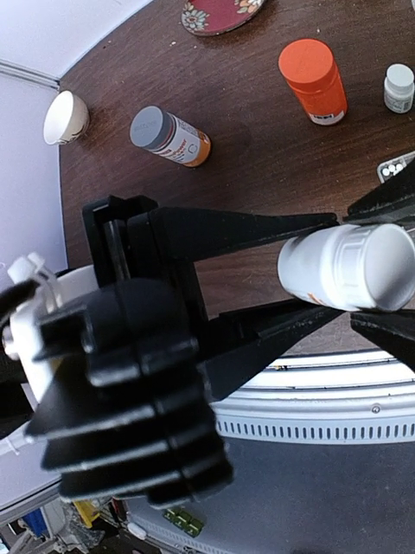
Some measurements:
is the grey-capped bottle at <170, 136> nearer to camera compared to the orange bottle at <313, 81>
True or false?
false
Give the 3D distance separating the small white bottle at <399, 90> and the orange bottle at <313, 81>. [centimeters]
The distance is about 9.9cm.
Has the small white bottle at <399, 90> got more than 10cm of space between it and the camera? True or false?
true
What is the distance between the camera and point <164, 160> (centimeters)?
I'd say 42.6cm.
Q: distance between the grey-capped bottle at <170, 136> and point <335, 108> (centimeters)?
~18.6cm
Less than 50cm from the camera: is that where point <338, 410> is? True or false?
true
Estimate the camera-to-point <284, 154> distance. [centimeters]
33.0cm from the camera.
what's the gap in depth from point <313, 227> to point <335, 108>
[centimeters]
by 14.0cm
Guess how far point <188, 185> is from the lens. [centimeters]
It's 40.7cm away.
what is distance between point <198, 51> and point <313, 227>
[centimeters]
It's about 42.9cm.
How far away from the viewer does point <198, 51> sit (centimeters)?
37.9cm from the camera.
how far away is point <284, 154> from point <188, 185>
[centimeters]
About 14.6cm, straight-line.
